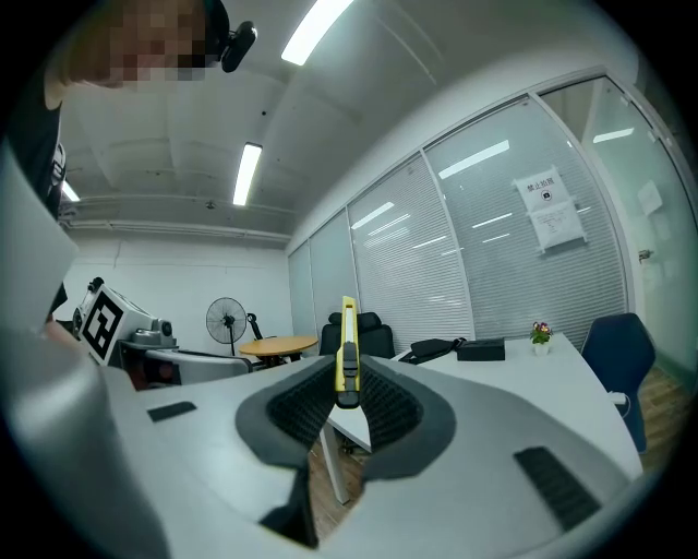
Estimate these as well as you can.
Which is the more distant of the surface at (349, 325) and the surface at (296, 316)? surface at (296, 316)
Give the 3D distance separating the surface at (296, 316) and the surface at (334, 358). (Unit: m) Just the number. 3.23
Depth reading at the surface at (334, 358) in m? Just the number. 0.11
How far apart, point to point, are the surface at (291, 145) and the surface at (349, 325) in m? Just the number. 3.01
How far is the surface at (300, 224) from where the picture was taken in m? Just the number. 2.97
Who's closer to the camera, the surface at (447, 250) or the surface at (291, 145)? surface at (447, 250)
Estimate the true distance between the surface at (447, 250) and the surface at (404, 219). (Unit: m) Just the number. 0.47
